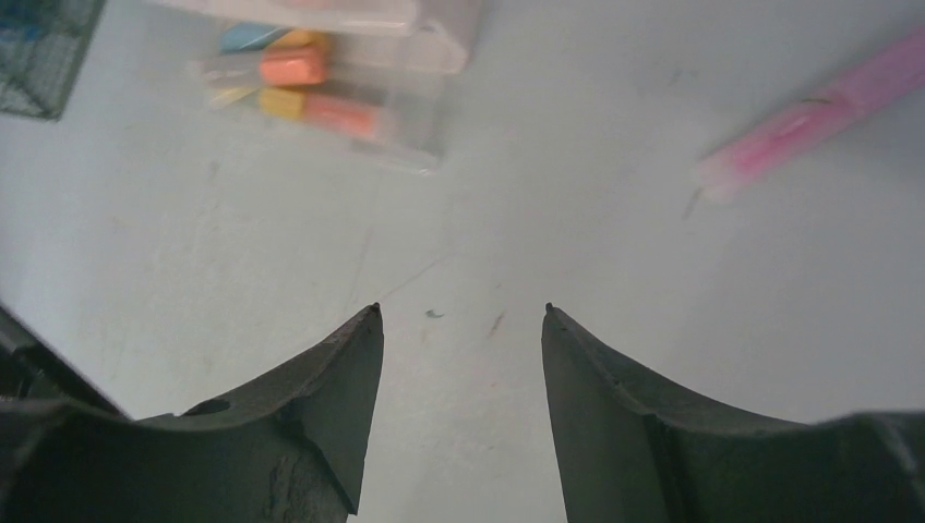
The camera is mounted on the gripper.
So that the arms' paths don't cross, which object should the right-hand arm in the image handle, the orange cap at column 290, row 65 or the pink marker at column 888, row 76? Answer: the pink marker
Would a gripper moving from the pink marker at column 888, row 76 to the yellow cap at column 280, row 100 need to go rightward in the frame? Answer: no
